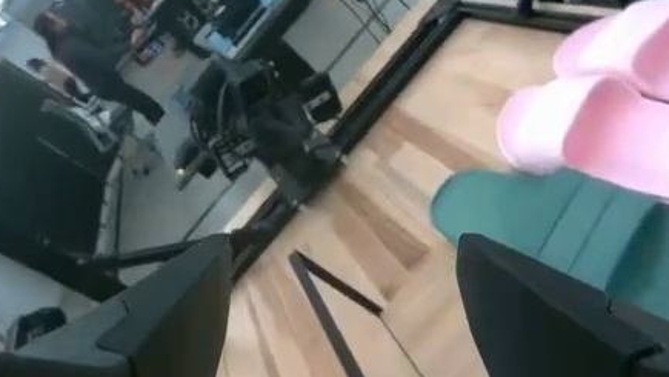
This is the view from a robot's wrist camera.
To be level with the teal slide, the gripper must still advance 0.226 metres.
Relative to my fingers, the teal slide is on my right.
